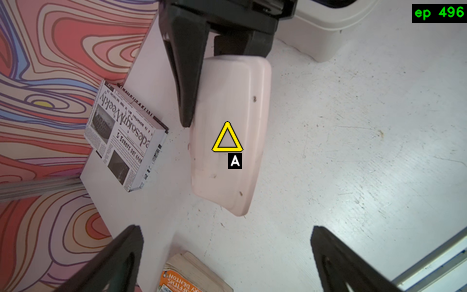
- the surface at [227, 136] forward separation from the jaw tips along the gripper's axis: 0.047 m
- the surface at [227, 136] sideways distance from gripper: left: 0.005 m
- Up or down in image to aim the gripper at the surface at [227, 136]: up
